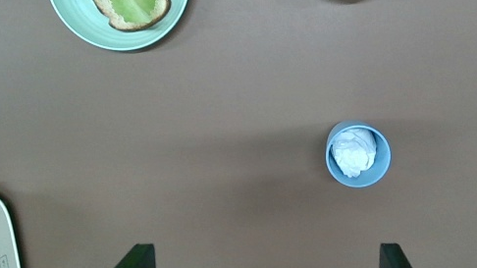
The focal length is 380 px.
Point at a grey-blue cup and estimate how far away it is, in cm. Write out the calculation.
Location: (369, 177)
Endpoints: (358, 121), (358, 187)
Size in the image = 187 - 121 = 66 px
Real size ≈ 8.6 cm
Distance = focal length · real size / size in the image = 380 · 8.6 / 66 = 49.5 cm
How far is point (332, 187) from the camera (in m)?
0.58
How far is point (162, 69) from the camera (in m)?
0.56
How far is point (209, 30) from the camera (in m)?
0.55
